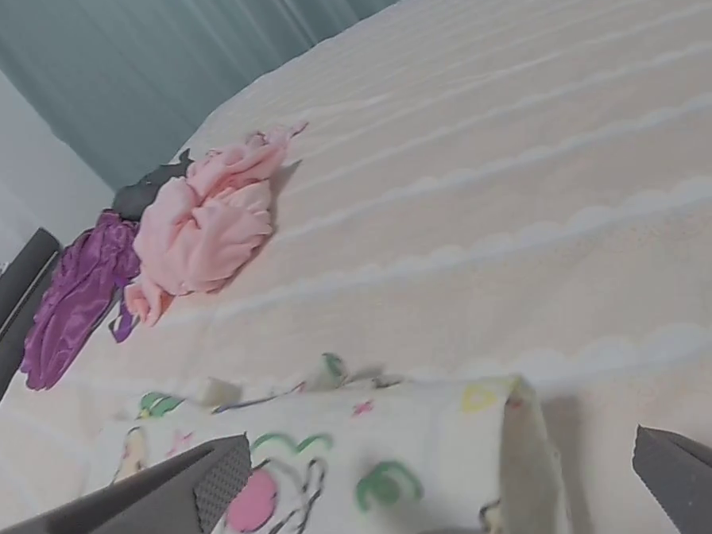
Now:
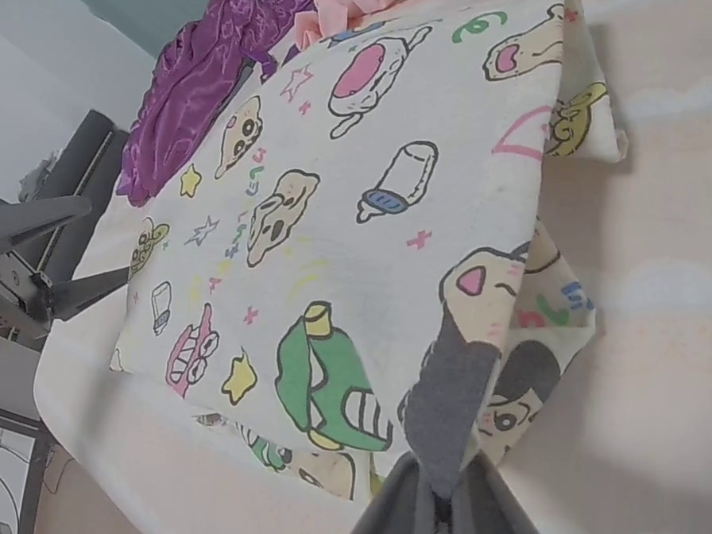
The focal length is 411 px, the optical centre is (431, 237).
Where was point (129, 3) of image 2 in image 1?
[85, 129]
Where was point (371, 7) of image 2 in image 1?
[175, 291]
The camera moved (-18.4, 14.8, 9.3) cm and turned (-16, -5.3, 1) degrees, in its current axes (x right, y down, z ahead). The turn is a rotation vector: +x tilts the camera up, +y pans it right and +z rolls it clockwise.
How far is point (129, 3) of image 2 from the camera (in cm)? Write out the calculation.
Match in image 1: (85, 129)
Lens distortion: too large to triangulate
Depth ≈ 165.3 cm
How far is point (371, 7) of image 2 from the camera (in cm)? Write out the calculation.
Match in image 1: (175, 291)
Lens distortion: too large to triangulate
Depth ≈ 33.1 cm
